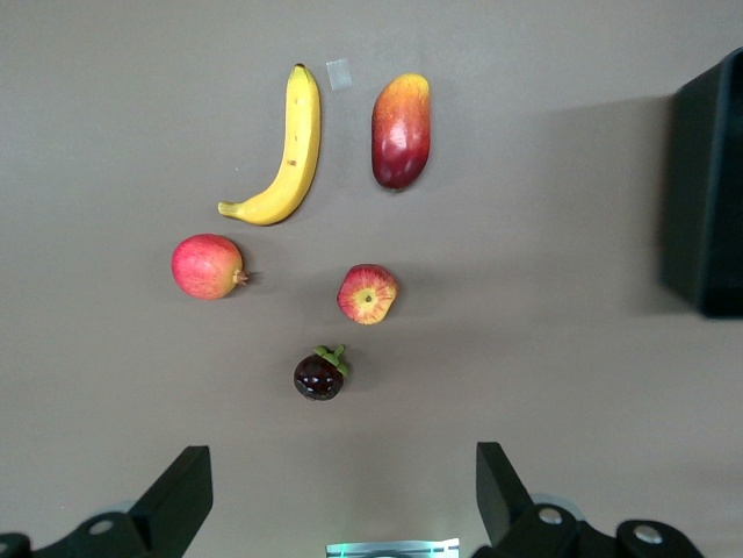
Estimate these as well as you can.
If a sheet slid horizontally across the camera's lens and covered the pinkish-red round fruit at (207,260) before the apple at (367,293), which side did it come in from, left or right?
A. right B. left
B.
Which is safer from a crop that removes the top part of the photo, the apple at (367,293) or the banana at (276,202)?
A. the banana B. the apple
B.
Splitting the image with a vertical line between the pinkish-red round fruit at (207,260) and the apple at (367,293), is the apple at (367,293) in the left or right part?
A. left B. right
B.
